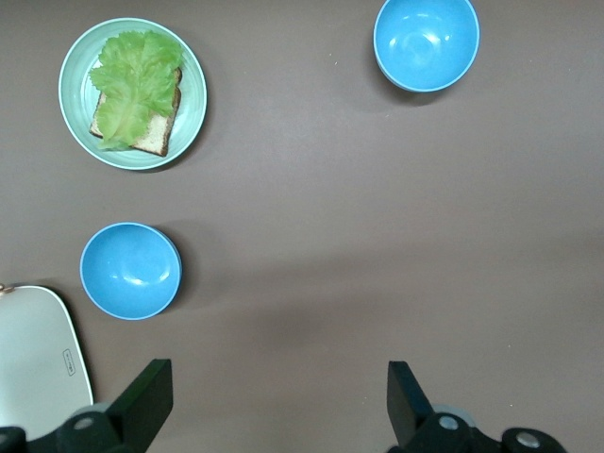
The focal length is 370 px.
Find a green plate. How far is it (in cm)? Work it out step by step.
Location: (78, 94)
Edge pixels: (58, 93), (206, 93)
Apparent span = 206 - 58 = 148 px
Real span ~ 19.5 cm
Depth = focal length * real span / apparent span = 370 * 19.5 / 148 = 48.8 cm
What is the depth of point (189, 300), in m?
0.546
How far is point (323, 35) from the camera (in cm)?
50.0
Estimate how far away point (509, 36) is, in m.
0.501
